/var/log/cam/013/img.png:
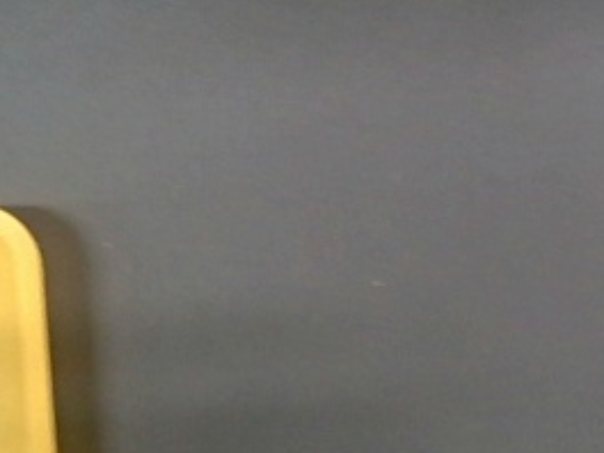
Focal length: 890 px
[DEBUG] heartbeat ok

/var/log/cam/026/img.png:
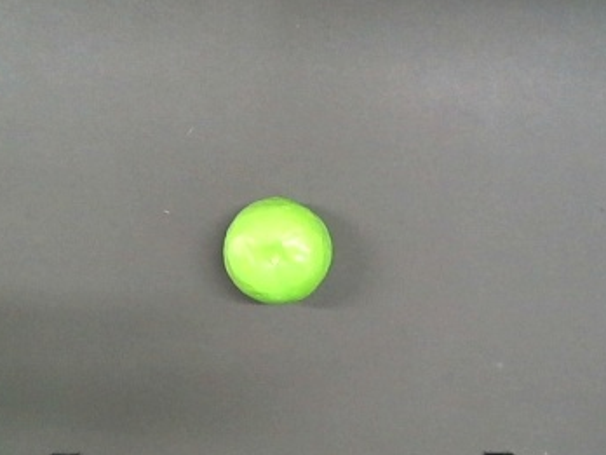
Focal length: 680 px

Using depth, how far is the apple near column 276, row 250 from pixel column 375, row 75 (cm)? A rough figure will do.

16

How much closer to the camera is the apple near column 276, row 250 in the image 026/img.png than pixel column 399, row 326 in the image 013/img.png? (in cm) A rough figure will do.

7

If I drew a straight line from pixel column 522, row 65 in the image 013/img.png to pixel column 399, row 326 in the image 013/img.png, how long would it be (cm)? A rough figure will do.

17

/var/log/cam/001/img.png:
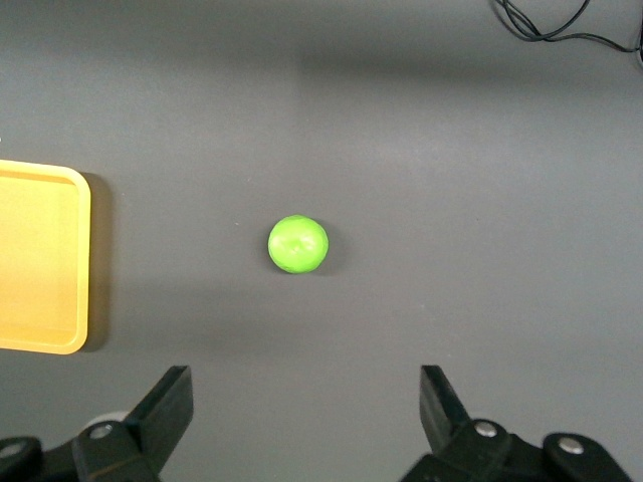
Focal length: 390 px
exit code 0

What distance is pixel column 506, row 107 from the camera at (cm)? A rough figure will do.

52

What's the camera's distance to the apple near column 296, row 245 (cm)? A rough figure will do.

48

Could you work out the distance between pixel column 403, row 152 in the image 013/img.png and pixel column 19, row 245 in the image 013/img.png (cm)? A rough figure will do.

23

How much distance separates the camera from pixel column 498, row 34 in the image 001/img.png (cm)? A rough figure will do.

51

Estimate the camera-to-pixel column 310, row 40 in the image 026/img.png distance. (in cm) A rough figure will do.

51

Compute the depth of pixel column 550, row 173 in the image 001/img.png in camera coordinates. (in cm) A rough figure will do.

53

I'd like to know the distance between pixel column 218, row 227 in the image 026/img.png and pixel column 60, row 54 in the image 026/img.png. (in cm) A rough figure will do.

18

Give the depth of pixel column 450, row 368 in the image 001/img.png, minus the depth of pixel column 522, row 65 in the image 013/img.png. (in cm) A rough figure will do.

8

